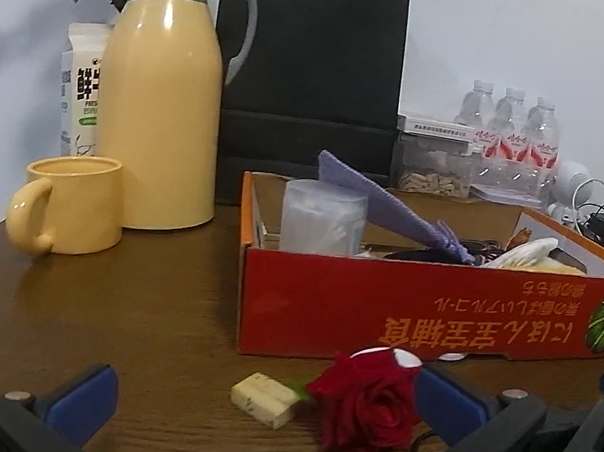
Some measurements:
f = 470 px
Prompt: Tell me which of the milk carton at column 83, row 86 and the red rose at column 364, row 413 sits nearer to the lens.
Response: Should be the red rose.

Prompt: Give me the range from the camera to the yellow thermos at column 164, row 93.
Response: The depth is 44.1 cm.

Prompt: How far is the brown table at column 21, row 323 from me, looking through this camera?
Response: Its depth is about 28.6 cm.

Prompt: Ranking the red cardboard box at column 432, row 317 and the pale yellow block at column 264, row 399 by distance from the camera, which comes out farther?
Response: The red cardboard box is the farther one.

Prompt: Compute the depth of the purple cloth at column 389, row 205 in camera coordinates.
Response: 34.2 cm or so.

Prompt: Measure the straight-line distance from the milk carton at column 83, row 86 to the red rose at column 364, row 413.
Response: Somewhere around 49.5 cm.

